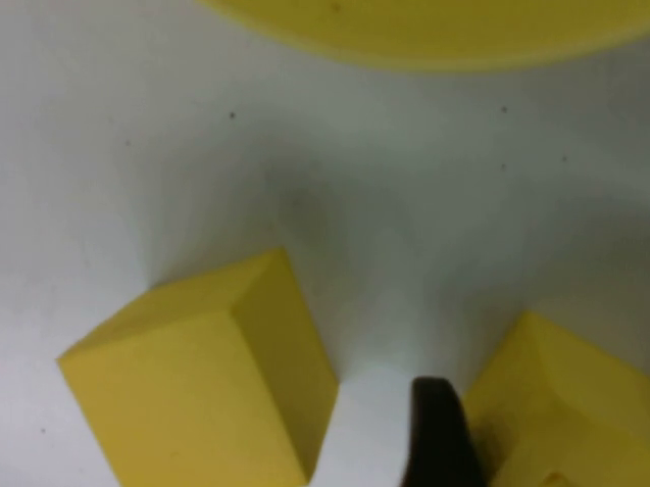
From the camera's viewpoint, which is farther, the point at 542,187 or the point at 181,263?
the point at 181,263

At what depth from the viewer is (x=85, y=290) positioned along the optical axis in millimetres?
152

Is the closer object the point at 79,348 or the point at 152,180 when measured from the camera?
the point at 79,348

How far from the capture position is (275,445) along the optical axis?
0.11 meters

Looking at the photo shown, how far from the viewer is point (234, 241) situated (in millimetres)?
139

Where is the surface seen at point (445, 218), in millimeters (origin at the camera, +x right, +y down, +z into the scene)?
(25, -5, 129)

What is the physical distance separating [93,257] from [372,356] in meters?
0.07

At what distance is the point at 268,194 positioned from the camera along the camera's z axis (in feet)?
0.45

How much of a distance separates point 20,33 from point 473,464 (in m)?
0.13

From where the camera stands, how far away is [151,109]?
0.458 ft

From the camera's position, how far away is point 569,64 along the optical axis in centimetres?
11.5

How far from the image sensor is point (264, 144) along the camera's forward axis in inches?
5.29

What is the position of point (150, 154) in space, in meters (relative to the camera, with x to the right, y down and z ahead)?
(-0.040, -0.020, 0.142)

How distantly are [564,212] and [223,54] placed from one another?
0.08 m

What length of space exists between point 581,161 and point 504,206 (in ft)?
0.05

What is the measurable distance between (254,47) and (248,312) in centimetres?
5.7

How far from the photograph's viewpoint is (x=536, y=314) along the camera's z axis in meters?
0.12

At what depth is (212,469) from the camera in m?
0.11

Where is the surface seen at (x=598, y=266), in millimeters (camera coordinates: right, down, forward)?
(53, 5, 121)

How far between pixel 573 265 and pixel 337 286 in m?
0.05
